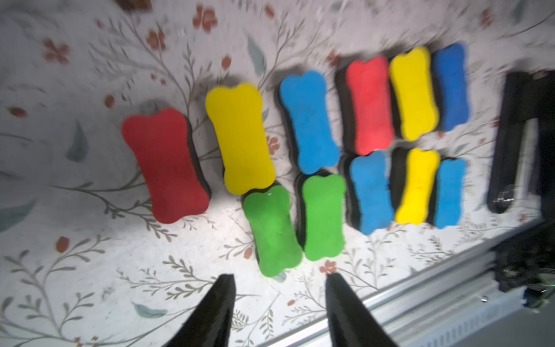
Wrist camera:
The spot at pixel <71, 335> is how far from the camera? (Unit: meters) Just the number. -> 0.147
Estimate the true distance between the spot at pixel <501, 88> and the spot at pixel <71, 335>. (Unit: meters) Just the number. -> 0.460
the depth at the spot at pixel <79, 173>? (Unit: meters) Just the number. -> 0.131
